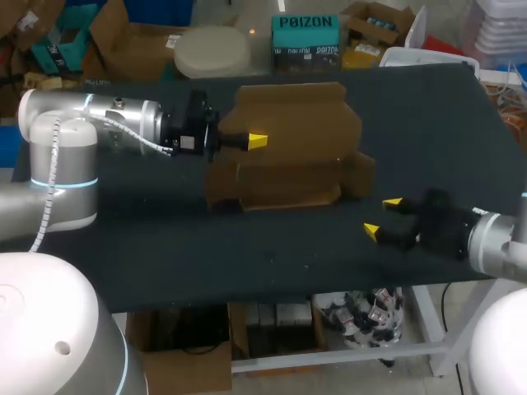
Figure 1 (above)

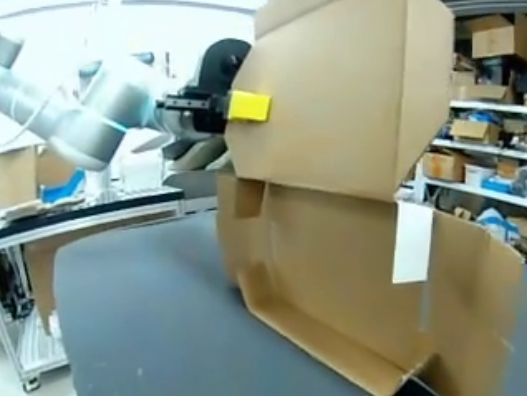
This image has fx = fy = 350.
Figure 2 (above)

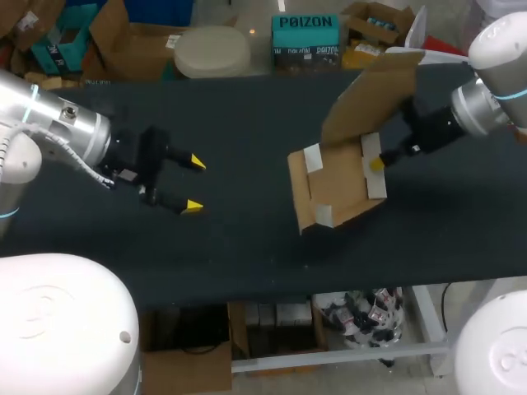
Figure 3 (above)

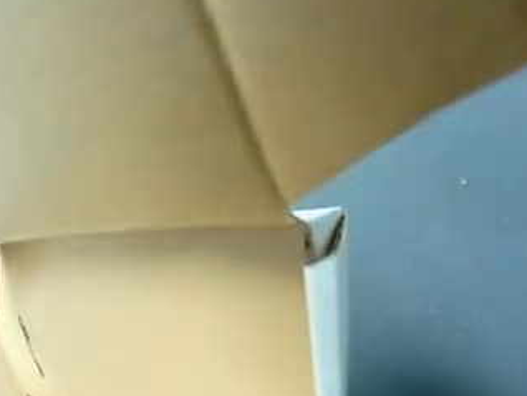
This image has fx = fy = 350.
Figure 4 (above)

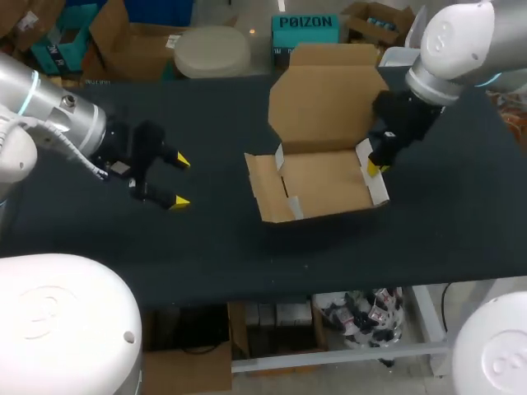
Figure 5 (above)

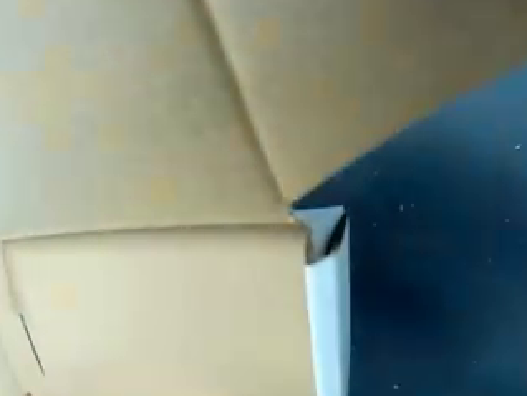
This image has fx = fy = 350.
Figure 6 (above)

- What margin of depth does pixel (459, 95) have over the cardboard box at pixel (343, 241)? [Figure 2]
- 2203 millimetres.
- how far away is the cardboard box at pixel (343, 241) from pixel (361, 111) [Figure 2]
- 120 millimetres.
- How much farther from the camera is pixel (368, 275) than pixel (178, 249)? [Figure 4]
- 143 millimetres.
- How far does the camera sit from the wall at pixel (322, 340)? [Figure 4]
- 66 millimetres.
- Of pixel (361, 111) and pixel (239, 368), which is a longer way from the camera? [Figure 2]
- Pixel (239, 368).
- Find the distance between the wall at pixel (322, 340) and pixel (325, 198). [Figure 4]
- 303 millimetres.
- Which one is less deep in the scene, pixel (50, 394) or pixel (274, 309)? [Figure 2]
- Pixel (274, 309).
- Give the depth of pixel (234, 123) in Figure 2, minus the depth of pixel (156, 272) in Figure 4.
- 235 millimetres.
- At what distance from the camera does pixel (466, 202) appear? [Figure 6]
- 171 millimetres.
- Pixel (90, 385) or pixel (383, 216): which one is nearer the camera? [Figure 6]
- Pixel (90, 385).
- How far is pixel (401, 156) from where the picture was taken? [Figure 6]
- 201 millimetres.
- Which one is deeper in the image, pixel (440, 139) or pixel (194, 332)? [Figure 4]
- Pixel (440, 139).
